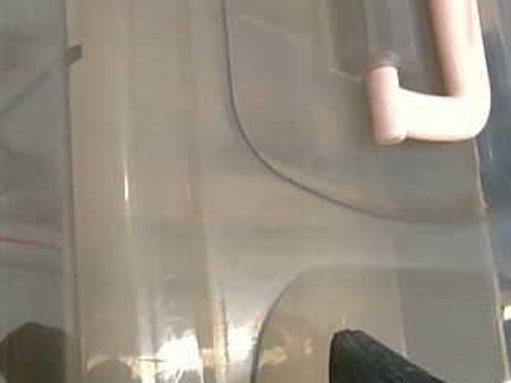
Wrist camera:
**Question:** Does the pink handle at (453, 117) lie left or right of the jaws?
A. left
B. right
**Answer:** B

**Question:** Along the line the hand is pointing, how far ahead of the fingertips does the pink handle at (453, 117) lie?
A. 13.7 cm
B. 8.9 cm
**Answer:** B

